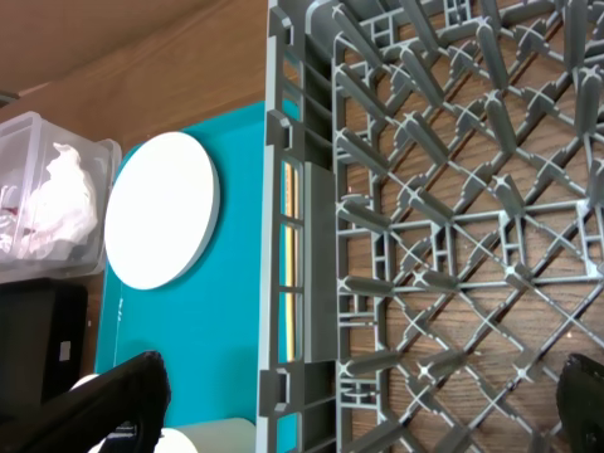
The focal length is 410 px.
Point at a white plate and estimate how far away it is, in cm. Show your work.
Position in the image: (161, 208)
Opposite edges: (137, 289), (188, 134)
Span in pixels = √((188 - 137)² + (289 - 134)²) = 163 px
Real span ≈ 18.7 cm
Depth = focal length × real span / span in pixels = 410 × 18.7 / 163 = 47.0 cm
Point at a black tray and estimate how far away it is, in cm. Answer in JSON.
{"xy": [25, 329], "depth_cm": 57.3}
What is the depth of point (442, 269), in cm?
31.9
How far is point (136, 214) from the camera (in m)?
0.50
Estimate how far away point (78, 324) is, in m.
0.52
